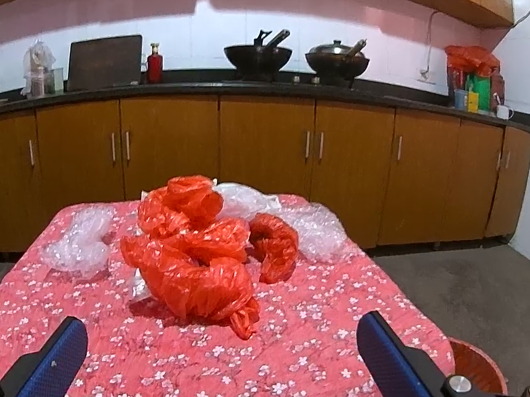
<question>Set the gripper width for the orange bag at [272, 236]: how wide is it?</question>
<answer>0.06 m</answer>
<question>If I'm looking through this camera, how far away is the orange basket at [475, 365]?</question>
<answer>0.50 m</answer>
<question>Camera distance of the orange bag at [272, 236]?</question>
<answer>0.43 m</answer>
